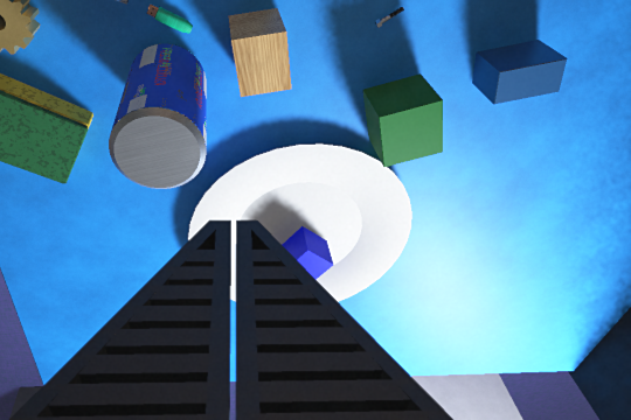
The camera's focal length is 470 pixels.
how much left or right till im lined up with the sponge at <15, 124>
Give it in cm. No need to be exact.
19 cm to the left
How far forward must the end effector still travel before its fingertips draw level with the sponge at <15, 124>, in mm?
281 mm
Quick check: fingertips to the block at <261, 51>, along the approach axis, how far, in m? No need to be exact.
0.27 m
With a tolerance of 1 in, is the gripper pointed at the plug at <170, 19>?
nope
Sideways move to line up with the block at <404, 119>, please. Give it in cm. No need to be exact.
14 cm to the right
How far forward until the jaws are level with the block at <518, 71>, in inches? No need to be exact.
11 in
